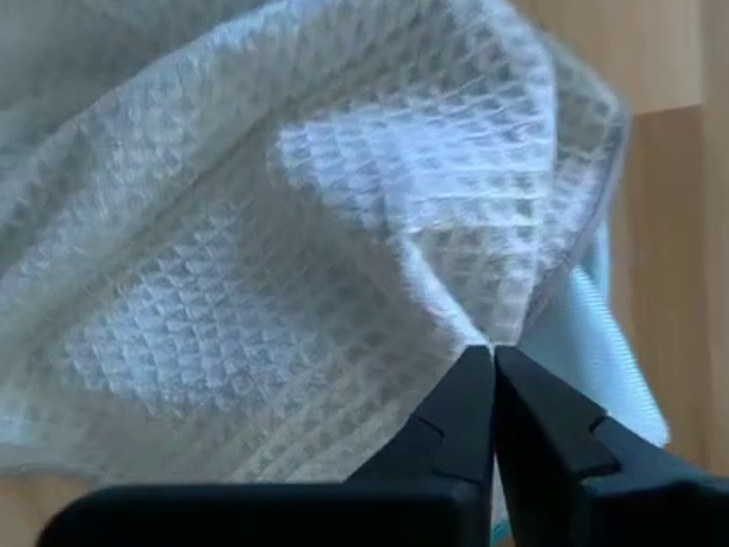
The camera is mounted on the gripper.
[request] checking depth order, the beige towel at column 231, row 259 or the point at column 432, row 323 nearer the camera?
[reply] point at column 432, row 323
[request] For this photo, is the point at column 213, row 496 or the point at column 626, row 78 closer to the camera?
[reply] point at column 213, row 496
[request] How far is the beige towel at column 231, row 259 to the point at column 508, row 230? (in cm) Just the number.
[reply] 9
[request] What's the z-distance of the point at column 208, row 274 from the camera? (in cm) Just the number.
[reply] 18
